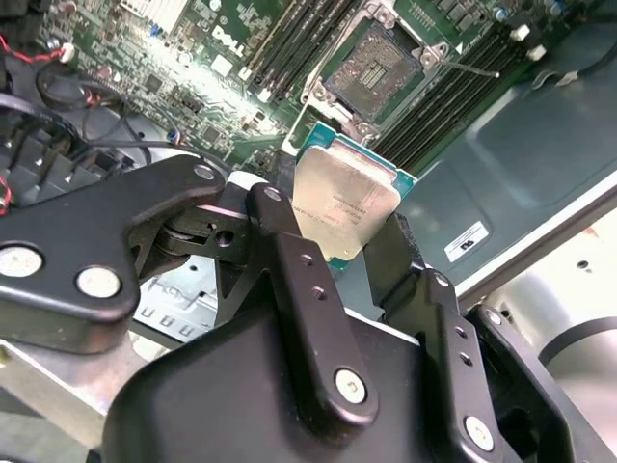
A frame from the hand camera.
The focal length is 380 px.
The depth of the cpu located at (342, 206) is 150 mm.
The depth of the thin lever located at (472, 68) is 290 mm.
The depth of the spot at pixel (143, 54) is 291 mm.
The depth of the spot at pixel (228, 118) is 318 mm.
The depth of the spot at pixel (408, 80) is 296 mm.
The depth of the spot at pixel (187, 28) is 280 mm.
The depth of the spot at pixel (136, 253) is 86 mm.
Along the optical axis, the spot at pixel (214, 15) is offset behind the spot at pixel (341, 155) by 136 mm.
